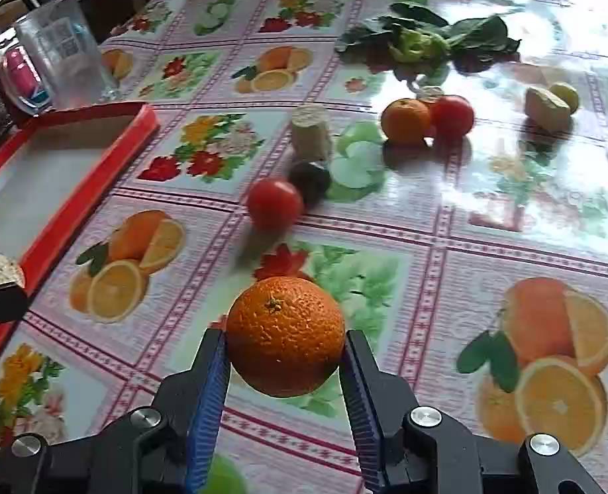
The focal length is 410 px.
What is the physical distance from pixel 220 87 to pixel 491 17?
0.279 meters

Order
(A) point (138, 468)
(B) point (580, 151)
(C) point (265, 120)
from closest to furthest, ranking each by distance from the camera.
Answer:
(A) point (138, 468) → (B) point (580, 151) → (C) point (265, 120)

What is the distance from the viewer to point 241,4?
458 millimetres

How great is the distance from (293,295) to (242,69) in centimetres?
35.0

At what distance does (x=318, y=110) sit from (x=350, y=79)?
109 millimetres

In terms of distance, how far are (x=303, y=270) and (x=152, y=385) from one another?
0.099 m

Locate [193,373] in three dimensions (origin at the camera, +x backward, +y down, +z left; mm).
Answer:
(-95, 32, 27)

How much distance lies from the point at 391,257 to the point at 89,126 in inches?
13.22

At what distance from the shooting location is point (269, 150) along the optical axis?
0.966 ft

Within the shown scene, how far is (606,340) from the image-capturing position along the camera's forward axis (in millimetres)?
154

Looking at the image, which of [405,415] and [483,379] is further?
[483,379]

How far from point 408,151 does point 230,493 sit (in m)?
0.230

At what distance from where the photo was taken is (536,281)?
0.185 m

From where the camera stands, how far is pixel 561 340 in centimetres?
16.1

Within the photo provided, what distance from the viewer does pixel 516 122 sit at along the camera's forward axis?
0.877 feet

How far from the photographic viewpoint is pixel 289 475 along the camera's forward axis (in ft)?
0.487

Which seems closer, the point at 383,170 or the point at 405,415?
the point at 405,415

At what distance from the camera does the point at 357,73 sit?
0.346m

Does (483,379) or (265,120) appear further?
(265,120)

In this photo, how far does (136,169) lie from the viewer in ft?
1.039

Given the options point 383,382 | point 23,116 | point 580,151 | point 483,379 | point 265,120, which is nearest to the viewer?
point 383,382

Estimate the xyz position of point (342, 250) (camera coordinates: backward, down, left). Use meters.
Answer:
(-0.222, 0.002, -0.021)

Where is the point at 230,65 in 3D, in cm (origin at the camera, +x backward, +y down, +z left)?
(-40.8, -19.8, 7.9)
